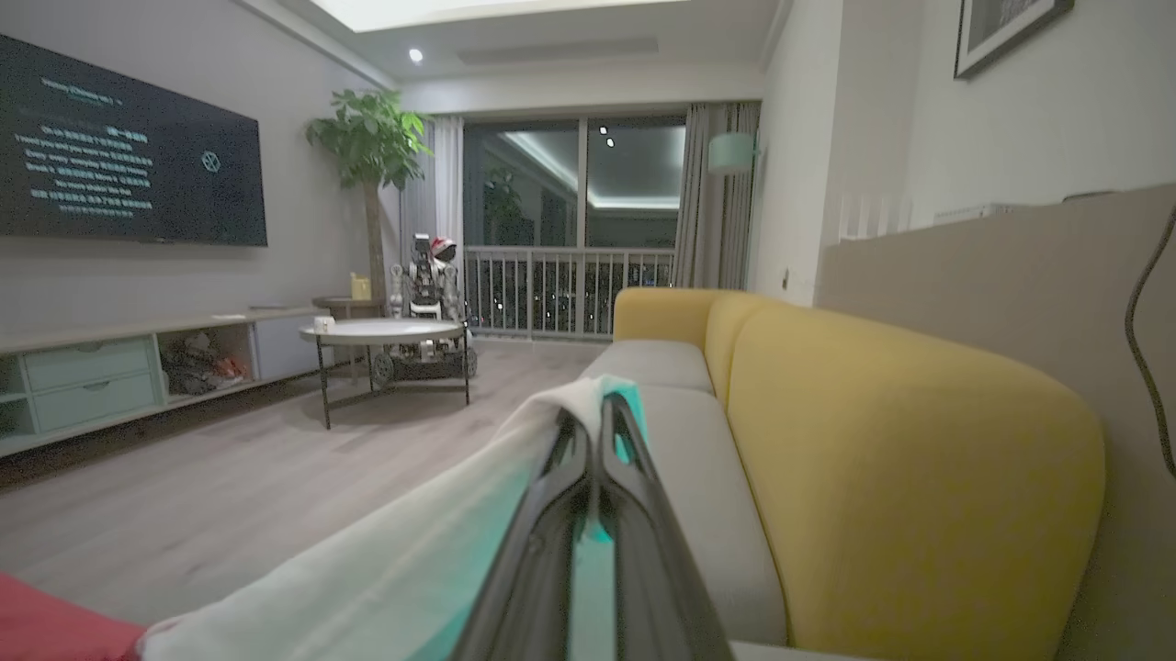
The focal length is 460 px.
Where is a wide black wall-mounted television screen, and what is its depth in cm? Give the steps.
Pixel: (129, 147)
Opposite edges: (128, 240), (136, 79)
Apparent span = √((136 − 128)² + (240 − 79)²) = 161 px
Real span ≈ 66.0 cm
Depth = focal length × real span / apparent span = 460 × 66.0 / 161 = 188.6 cm
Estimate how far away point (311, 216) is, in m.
2.790
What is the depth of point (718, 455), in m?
1.036
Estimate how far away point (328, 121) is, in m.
2.625
